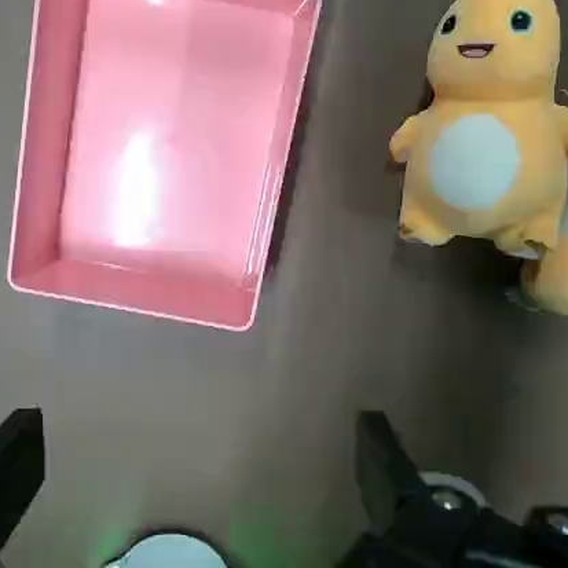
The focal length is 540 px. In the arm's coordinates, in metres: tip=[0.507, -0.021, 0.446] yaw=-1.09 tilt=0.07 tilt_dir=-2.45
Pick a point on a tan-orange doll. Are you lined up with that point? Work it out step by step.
Tan-orange doll: pixel (487, 151)
Going straight down, the gripper lands at: (225, 211)
Gap right in the picture ~ 0.231 m
Gap up in the picture ~ 0.068 m
Picture right, in the arm's axes = (cos(yaw), sin(yaw)) = (cos(-1.09), sin(-1.09)) = (0.462, -0.887)
Picture up, in the arm's axes = (-sin(yaw), cos(yaw)) = (0.887, 0.462)
Move = gap right * picture right + gap up * picture up = 0.231 * (0.462, -0.887) + 0.068 * (0.887, 0.462) = (0.167, -0.173) m
New position = tip + move = (0.507, -0.021) + (0.167, -0.173) = (0.674, -0.194) m
Length of the move = sqrt(0.167**2 + (-0.173)**2) = 0.240 m
Lined up (within 0.02 m)? 0.240 >= 0.02, so no
